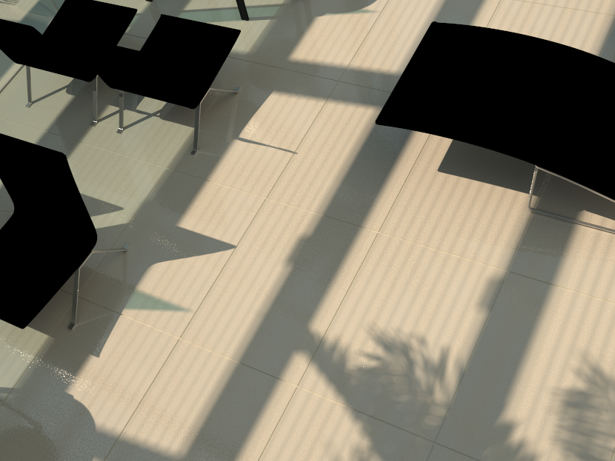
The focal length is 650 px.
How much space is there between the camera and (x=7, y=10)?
5.47m

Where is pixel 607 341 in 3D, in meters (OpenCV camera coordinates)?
(1.62, 0.59, 3.43)

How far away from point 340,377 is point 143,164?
7.41ft

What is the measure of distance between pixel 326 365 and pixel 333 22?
2.93 metres

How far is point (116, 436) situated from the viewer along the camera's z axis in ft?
11.7

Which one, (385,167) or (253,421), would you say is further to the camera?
(385,167)

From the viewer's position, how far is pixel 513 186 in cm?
414

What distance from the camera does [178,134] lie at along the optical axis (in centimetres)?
492

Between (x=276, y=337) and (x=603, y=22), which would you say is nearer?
(x=276, y=337)

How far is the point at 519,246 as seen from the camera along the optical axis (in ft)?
12.7

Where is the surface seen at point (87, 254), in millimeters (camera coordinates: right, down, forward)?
(-1366, 149, 4034)

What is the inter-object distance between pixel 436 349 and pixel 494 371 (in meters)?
0.33

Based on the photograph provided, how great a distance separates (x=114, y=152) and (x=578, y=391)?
3574 mm

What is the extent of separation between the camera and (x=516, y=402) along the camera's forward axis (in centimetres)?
331

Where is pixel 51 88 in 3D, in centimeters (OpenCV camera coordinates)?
(-207, -113, 548)

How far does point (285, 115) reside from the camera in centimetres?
484

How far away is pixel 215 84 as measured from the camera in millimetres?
5167

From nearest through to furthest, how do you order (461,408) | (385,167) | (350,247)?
(461,408)
(350,247)
(385,167)

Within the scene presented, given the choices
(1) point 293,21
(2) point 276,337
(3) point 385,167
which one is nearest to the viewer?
(2) point 276,337

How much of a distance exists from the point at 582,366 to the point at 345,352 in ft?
4.19

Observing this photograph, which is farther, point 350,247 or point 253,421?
point 350,247

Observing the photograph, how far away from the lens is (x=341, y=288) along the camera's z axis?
3905mm

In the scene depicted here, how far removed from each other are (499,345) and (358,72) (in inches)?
94.2
